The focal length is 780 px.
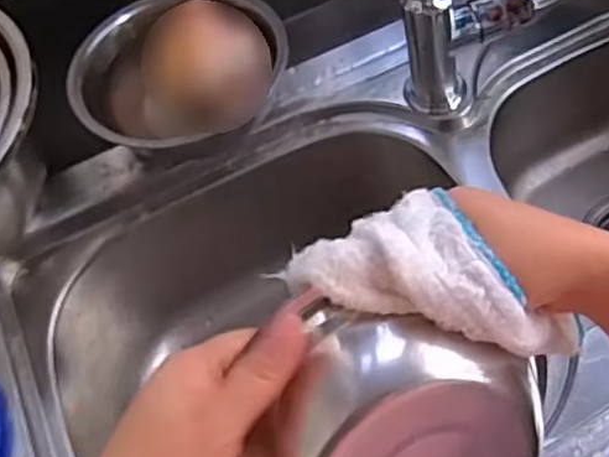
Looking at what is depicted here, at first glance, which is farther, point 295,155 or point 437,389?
point 295,155

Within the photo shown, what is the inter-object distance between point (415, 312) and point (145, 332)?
43.8 cm

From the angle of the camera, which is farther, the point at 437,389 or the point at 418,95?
the point at 418,95

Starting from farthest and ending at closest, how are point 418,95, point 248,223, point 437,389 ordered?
point 248,223
point 418,95
point 437,389

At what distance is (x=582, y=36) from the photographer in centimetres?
68.3

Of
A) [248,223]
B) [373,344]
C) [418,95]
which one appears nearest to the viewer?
[373,344]

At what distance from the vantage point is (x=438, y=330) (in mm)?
371

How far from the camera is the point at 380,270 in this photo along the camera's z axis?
1.236 feet

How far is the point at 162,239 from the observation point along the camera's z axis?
0.724 meters

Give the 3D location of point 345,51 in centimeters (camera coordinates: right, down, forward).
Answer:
(4.0, -16.7, 72.6)

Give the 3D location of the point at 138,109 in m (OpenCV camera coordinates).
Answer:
(-0.142, -0.106, 0.713)

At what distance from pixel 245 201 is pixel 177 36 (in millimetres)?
160

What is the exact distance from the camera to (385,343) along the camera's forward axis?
408mm

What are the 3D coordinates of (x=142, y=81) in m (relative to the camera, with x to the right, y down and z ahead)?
(-0.138, -0.131, 0.711)

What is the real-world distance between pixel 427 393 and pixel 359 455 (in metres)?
0.041

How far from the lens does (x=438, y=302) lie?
363 millimetres

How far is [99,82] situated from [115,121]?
0.118ft

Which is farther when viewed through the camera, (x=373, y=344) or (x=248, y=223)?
(x=248, y=223)

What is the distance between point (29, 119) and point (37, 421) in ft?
0.719

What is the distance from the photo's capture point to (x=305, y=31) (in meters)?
0.777

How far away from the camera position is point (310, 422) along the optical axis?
0.384 metres

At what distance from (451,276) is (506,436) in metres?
0.087

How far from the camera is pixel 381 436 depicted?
1.219 ft
